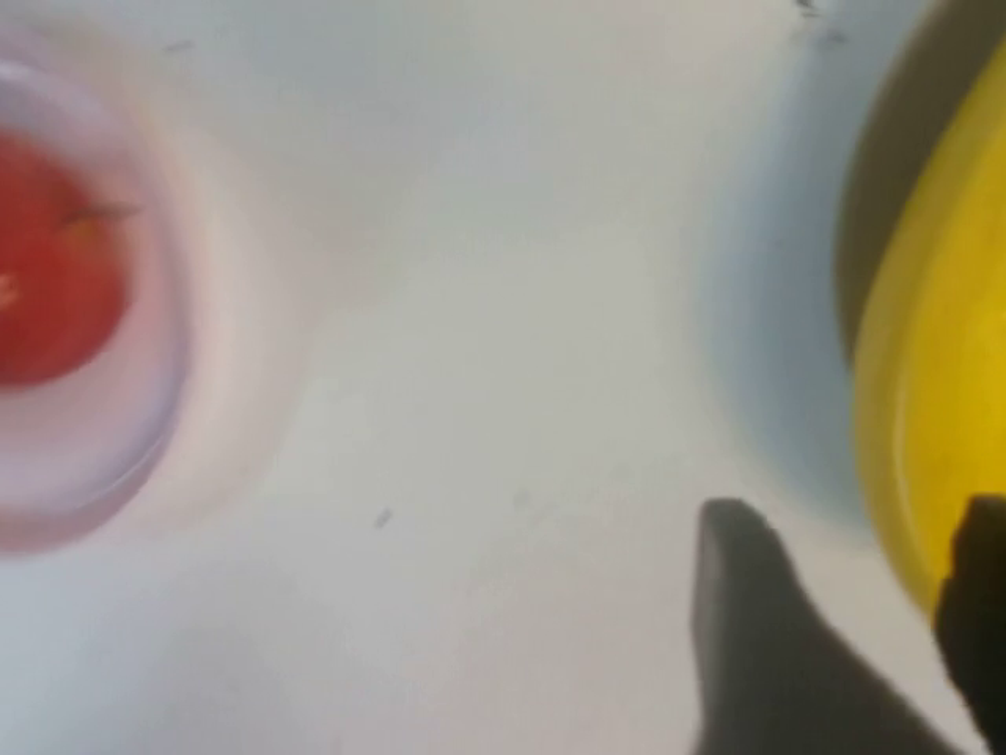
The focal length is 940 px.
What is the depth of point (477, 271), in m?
0.270
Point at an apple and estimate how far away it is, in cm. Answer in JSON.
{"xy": [47, 268], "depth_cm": 29.4}
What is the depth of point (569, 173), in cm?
25.8
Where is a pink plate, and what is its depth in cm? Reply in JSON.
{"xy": [95, 456], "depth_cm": 31.5}
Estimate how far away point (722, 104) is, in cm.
24.3
